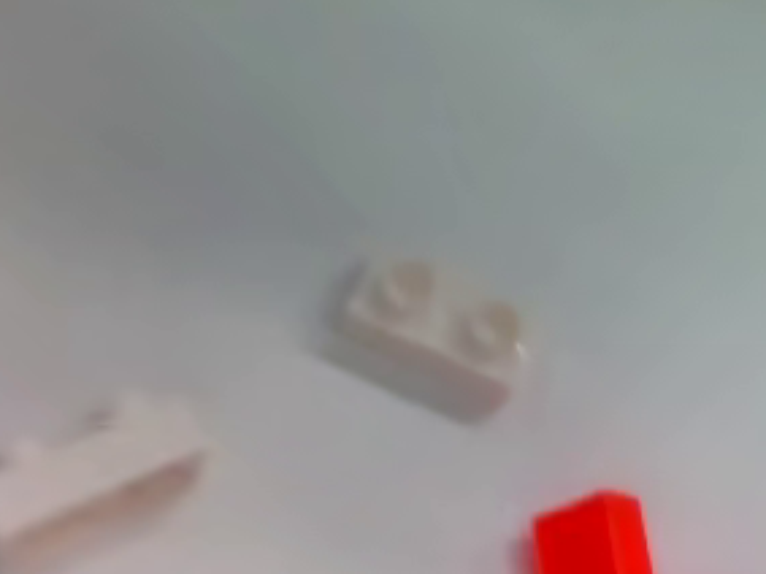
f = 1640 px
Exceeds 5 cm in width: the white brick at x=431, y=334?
No
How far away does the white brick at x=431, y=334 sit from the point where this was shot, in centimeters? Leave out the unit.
27.5
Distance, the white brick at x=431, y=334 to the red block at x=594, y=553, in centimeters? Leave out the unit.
4.4
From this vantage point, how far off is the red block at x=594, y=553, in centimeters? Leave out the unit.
26.0
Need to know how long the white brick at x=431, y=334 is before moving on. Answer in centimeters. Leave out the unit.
3.6
